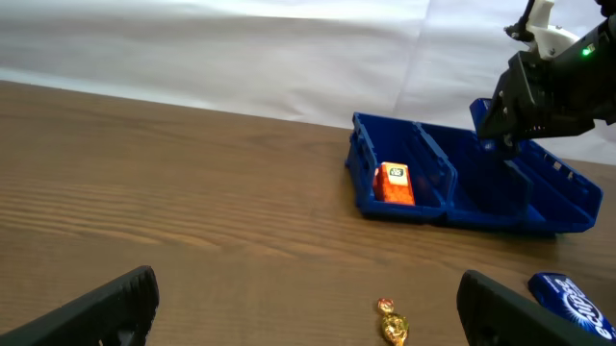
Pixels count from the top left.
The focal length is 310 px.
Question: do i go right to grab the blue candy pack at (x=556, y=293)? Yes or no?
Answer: yes

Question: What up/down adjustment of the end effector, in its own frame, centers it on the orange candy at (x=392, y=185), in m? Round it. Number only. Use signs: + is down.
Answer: +0.11

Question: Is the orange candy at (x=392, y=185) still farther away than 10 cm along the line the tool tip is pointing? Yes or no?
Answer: yes

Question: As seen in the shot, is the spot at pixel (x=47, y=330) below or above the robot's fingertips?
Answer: below

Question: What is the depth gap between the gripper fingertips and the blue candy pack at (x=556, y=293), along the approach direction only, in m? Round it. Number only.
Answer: 0.16

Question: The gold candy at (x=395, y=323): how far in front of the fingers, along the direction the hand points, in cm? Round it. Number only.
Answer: 11

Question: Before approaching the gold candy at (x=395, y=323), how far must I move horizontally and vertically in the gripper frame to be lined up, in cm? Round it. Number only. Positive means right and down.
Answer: [+7, +16]

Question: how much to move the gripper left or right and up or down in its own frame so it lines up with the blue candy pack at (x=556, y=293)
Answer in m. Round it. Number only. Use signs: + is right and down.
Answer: [+0.24, +0.16]

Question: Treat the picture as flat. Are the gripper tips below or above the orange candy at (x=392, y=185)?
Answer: below

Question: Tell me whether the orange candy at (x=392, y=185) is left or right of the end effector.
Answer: right

